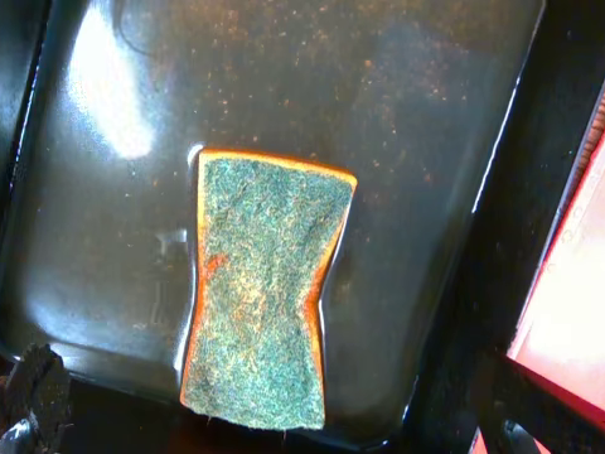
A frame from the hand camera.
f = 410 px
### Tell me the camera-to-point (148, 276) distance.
16.4 cm

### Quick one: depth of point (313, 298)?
16.0 cm

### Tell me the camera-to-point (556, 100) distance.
14.9 cm

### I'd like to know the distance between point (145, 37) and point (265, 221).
8.5 cm

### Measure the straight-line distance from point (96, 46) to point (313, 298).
12.9 cm

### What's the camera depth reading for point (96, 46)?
15.2 cm

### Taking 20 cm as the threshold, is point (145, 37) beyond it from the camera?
no

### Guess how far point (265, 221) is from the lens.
15.1 cm

